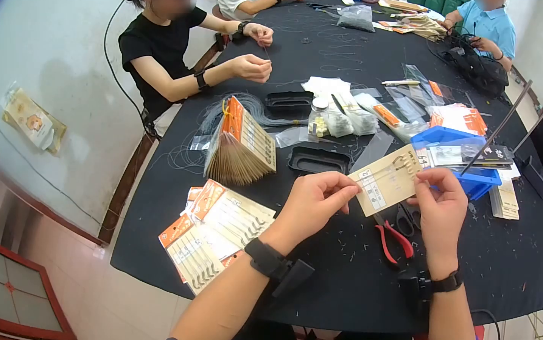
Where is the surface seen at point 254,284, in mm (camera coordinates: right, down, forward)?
(-25, 148, 277)

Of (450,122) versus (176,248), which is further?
(450,122)

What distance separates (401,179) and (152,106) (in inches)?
33.29

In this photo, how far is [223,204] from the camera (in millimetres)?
392

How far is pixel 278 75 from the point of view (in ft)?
1.99

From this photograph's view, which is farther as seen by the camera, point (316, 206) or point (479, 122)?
point (479, 122)

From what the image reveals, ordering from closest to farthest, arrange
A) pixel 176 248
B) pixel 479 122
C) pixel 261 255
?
pixel 261 255, pixel 176 248, pixel 479 122

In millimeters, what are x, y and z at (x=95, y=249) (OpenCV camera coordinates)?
(-1041, 413, 1003)

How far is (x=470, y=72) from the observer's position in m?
0.55

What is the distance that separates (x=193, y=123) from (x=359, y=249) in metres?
0.44

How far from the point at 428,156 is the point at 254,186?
339 millimetres

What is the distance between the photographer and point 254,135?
0.38 metres

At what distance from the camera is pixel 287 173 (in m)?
0.42

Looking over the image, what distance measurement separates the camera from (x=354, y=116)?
1.496 ft

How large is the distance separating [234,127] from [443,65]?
821 millimetres

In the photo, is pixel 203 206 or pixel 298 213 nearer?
pixel 298 213

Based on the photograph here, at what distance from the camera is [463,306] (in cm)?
19.9

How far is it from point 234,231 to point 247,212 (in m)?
0.04

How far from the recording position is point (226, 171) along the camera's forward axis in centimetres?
39.4

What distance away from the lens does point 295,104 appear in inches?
20.00

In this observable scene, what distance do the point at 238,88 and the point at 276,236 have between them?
1.393 ft

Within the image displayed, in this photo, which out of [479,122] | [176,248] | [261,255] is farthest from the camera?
[479,122]

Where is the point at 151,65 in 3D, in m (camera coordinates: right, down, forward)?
(-0.346, -0.305, 0.555)
